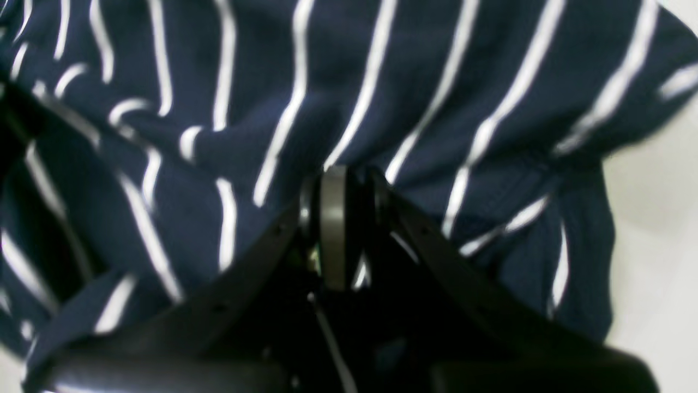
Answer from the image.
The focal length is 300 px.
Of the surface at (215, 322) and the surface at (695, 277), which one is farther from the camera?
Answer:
the surface at (695, 277)
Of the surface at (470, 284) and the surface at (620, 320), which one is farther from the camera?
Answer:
the surface at (620, 320)
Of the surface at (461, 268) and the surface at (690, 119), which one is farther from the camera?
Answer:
the surface at (690, 119)
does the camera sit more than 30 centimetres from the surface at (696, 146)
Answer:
no
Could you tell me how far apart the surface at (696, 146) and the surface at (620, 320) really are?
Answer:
9 centimetres
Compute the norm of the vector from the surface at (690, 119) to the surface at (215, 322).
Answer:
22 centimetres
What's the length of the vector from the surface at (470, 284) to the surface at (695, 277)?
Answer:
16 centimetres
